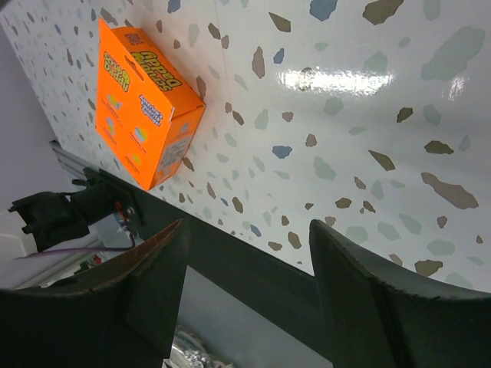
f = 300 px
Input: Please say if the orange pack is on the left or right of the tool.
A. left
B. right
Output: A
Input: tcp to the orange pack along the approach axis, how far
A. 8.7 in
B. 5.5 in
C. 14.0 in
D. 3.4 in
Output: B
